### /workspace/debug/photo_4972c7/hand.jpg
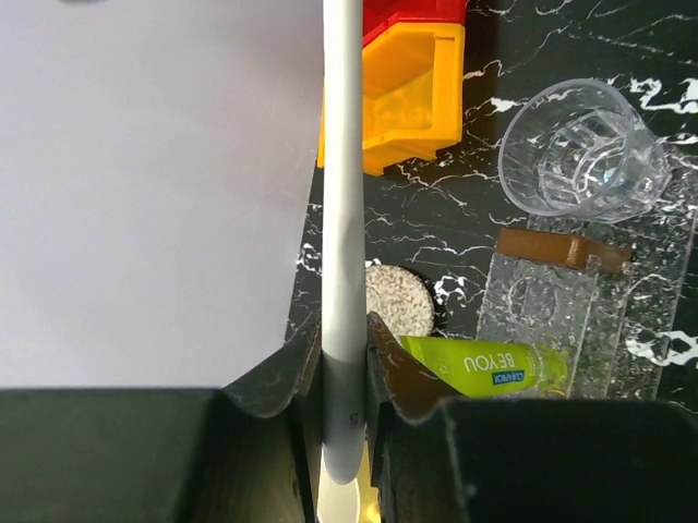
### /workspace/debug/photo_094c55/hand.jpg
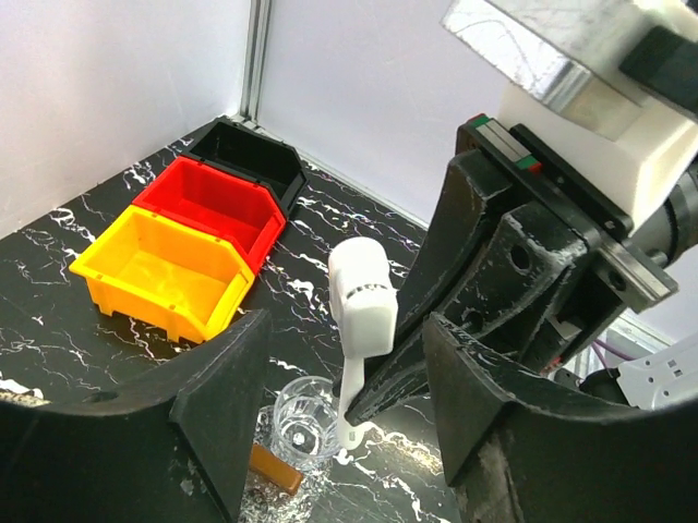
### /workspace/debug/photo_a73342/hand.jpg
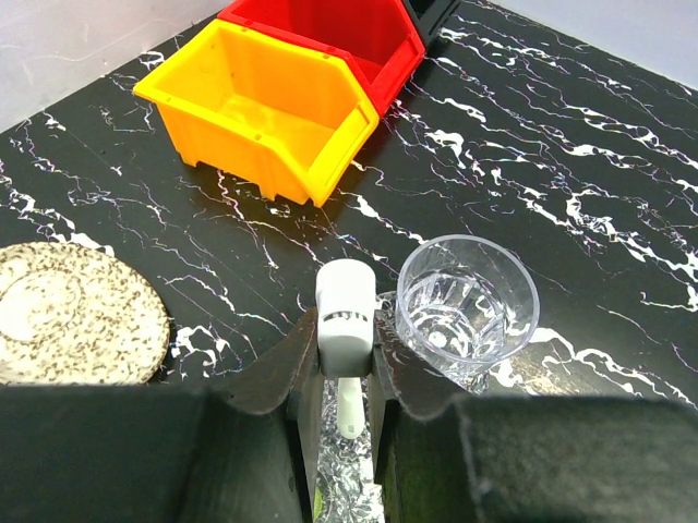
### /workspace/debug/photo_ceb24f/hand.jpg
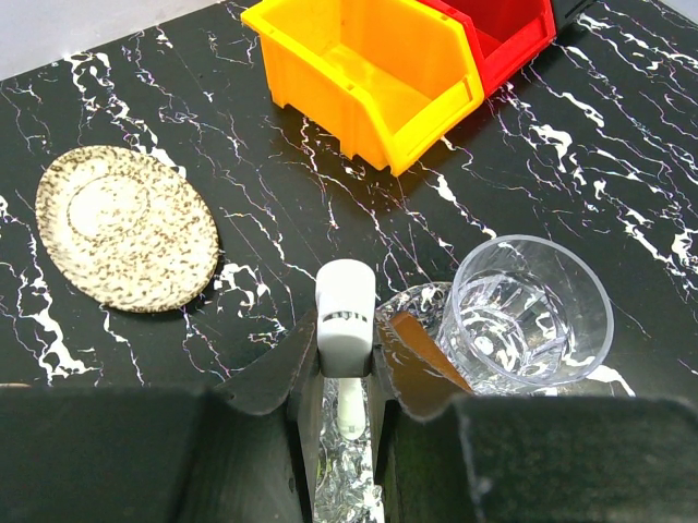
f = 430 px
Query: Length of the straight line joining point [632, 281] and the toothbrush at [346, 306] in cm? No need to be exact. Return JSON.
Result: {"result_cm": 32}
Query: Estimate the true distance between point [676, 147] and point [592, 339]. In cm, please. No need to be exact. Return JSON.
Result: {"result_cm": 28}
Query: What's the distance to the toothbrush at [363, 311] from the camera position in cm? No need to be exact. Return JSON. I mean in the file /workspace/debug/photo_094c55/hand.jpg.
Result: {"result_cm": 10}
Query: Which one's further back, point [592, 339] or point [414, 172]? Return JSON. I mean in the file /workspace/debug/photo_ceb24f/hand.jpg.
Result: {"result": "point [414, 172]"}
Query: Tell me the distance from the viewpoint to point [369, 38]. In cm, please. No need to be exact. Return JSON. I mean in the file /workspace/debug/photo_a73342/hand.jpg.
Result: {"result_cm": 48}
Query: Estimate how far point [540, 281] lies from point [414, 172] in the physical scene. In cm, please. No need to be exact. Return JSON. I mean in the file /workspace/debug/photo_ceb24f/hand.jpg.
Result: {"result_cm": 16}
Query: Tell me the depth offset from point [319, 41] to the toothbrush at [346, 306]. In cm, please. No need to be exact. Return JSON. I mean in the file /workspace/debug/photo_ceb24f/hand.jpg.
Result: {"result_cm": -32}
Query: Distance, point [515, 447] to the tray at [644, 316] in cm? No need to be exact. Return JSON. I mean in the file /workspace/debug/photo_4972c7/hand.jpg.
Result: {"result_cm": 32}
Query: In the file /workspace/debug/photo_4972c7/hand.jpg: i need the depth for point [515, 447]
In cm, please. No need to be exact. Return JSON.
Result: {"result_cm": 3}
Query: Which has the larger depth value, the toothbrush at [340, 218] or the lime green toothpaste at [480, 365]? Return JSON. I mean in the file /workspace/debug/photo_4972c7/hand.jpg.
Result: {"result": "lime green toothpaste"}
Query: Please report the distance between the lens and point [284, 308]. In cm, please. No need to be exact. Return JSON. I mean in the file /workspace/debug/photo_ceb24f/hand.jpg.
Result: {"result_cm": 32}
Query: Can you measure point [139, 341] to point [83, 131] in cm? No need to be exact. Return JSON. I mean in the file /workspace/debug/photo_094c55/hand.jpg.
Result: {"result_cm": 30}
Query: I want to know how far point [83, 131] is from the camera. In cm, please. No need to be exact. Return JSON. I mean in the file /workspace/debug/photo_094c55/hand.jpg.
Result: {"result_cm": 58}
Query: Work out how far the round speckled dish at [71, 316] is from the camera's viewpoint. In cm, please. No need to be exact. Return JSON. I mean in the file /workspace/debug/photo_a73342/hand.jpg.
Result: {"result_cm": 33}
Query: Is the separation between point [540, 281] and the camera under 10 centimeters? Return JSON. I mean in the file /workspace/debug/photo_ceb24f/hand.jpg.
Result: {"result": false}
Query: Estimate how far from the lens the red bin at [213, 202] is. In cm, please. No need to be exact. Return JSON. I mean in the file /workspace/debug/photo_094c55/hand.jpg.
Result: {"result_cm": 67}
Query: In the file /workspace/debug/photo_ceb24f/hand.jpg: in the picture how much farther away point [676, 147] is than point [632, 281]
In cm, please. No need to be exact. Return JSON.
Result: {"result_cm": 6}
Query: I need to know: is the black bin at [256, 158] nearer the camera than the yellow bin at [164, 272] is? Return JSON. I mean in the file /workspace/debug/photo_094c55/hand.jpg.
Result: {"result": false}
